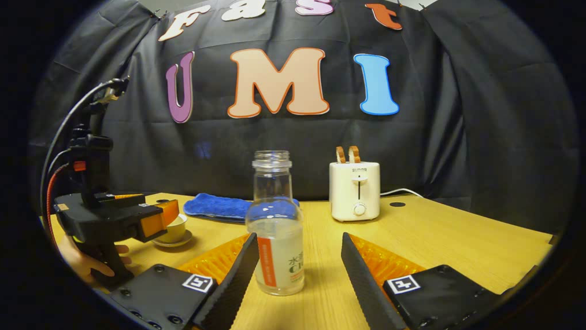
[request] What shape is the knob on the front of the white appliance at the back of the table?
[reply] The knob is round.
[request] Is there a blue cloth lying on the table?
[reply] Yes, a blue cloth is lying towards the back of the table.
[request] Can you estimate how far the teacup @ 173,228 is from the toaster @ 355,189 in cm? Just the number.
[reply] 41
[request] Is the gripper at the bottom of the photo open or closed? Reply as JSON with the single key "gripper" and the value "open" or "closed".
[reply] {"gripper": "open"}
